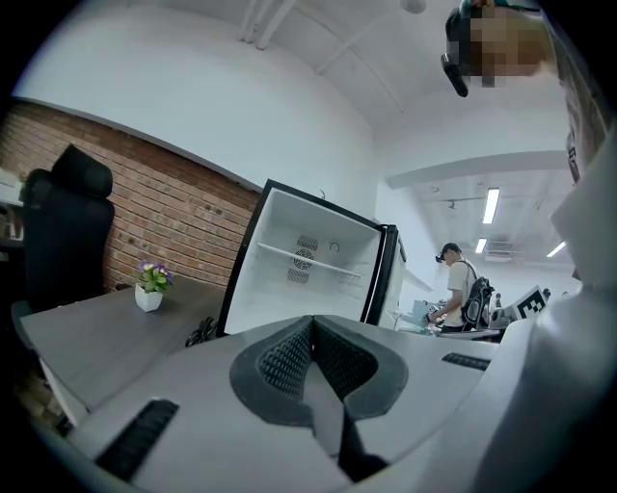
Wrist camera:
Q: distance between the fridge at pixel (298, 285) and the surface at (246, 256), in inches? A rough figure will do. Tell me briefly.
Roughly 11 inches.

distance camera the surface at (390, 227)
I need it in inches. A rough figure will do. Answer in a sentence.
It's about 17 inches away.

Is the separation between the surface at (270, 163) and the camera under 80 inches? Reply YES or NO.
YES

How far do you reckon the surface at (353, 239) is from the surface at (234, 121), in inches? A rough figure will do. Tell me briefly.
Around 40 inches, point to point.

